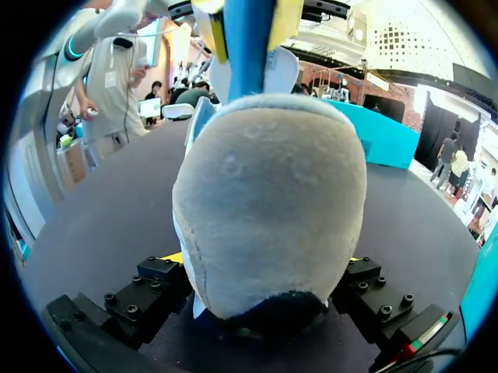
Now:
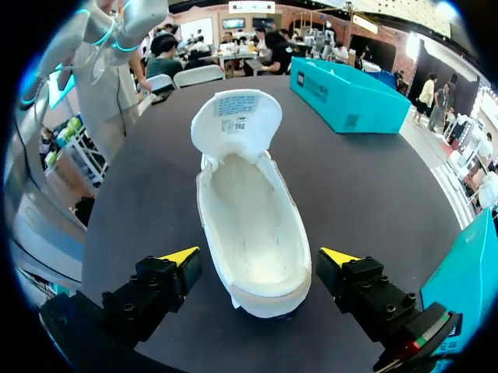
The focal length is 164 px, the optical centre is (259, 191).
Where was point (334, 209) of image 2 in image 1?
hidden
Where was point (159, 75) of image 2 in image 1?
[182, 104]
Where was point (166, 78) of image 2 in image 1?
[189, 107]
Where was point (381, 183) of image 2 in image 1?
[400, 202]
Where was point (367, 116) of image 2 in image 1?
[379, 145]
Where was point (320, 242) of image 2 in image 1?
hidden
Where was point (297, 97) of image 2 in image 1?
hidden
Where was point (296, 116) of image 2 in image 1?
hidden
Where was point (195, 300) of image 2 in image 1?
hidden
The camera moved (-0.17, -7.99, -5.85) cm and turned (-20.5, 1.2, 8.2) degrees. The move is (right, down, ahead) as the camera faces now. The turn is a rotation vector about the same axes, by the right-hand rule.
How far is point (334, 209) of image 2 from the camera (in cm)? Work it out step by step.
Match in image 1: hidden, so can't triangulate
Estimated depth ≈ 24.4 cm
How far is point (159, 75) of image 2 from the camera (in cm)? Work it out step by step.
Match in image 1: (182, 104)
Lens distortion: too large to triangulate
Estimated depth ≈ 102.4 cm
